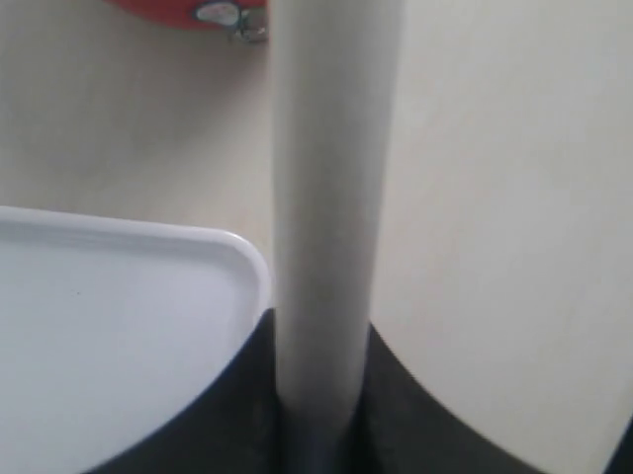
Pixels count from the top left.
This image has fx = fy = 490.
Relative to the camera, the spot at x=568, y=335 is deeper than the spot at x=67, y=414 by 4.1 cm.
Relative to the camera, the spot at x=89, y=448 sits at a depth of 25.4 cm.
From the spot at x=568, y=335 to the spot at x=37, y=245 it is 29.5 cm.
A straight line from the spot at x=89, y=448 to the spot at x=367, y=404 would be 23.5 cm long.
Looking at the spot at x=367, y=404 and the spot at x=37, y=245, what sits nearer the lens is the spot at x=367, y=404.
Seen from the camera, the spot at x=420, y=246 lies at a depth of 27.0 cm.
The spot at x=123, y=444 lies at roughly 25.7 cm from the camera.
